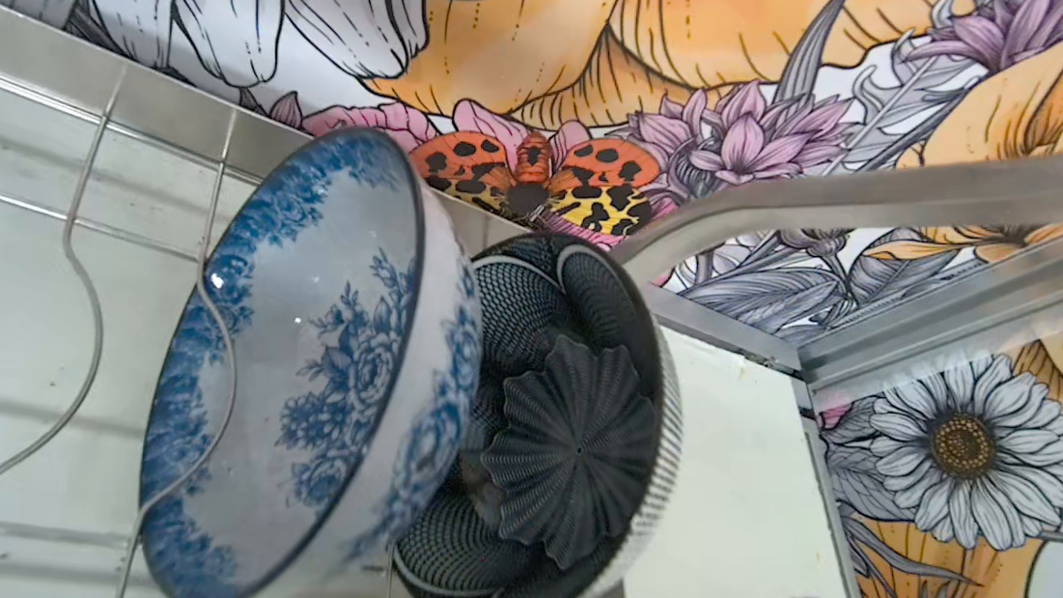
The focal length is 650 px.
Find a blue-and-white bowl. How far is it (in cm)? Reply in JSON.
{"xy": [338, 270], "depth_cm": 21.3}
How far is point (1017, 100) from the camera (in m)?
0.316
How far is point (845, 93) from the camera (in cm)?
31.2
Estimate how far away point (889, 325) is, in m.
0.474
